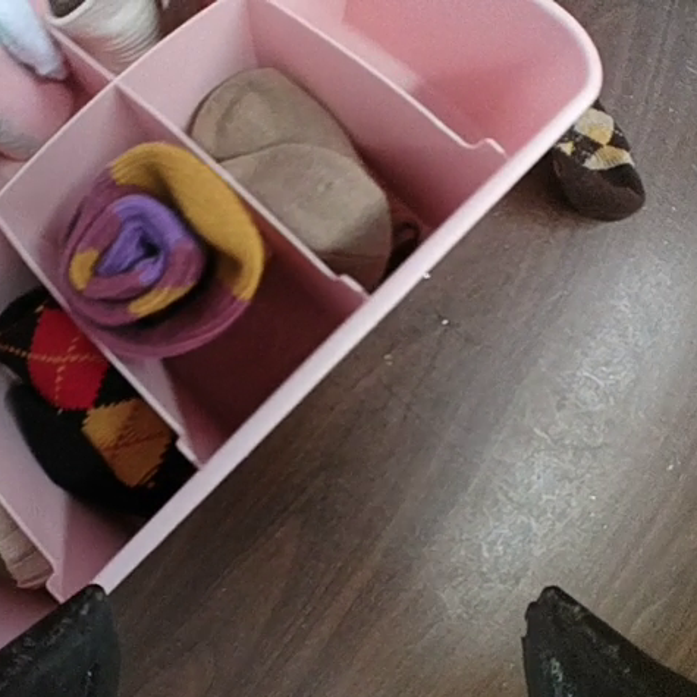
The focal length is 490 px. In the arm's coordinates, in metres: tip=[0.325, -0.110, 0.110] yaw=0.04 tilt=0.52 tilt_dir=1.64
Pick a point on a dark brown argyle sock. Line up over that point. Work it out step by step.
Dark brown argyle sock: pixel (595, 191)
Where the gripper would land: (326, 520)
Offset right in the image ≈ 0.114 m
Offset up in the image ≈ 0.135 m
Image right, in the arm's axes = (cos(yaw), sin(yaw)) = (cos(0.04), sin(0.04)) = (0.999, 0.040)
Image up, in the arm's axes = (-sin(yaw), cos(yaw)) = (-0.040, 0.999)
Move = offset right × image right + offset up × image up = 0.114 × (0.999, 0.040) + 0.135 × (-0.040, 0.999) = (0.108, 0.139) m
Target = tip + move = (0.325, -0.110) + (0.108, 0.139) = (0.433, 0.029) m
Distance to move = √(0.108² + 0.139²) = 0.176 m
Already lined up (within 0.02 m)? 0.176 ≥ 0.02, so no
